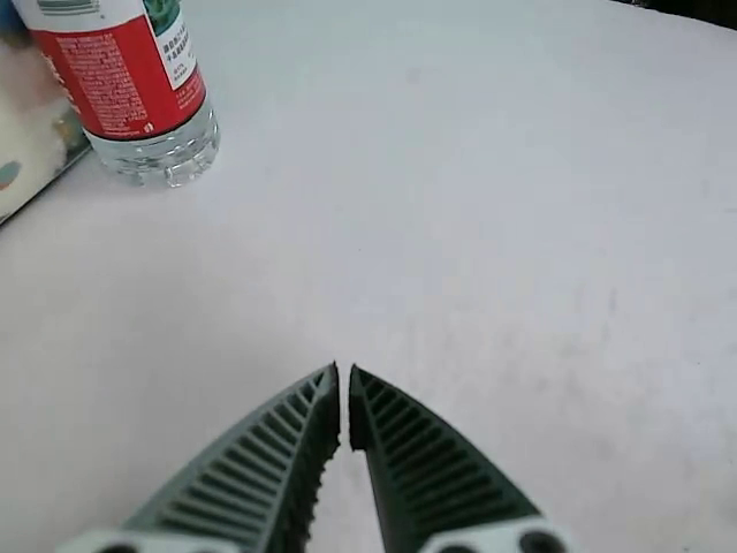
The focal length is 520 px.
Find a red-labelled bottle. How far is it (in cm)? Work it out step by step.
Location: (137, 81)
Opposite edges: (74, 104), (189, 38)
Size in the image = √((189 − 74)² + (104 − 38)²) = 133 px
Physical size ≈ 5.1 cm
Depth = focal length × physical size ÷ size in the image = 520 × 5.1 ÷ 133 = 19.9 cm
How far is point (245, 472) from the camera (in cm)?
9.1
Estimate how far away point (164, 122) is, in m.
0.215
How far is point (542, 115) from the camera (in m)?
0.255
